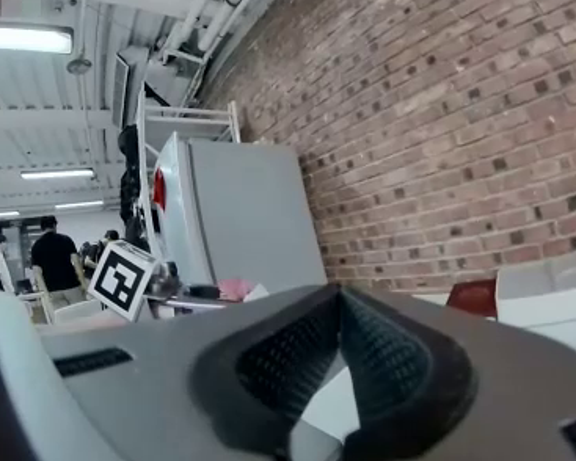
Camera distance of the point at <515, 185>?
480 millimetres
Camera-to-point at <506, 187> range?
504 millimetres
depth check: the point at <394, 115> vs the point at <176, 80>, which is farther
the point at <176, 80>
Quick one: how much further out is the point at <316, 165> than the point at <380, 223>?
199 millimetres
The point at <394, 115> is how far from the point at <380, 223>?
428 millimetres
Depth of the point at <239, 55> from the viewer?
1475 millimetres
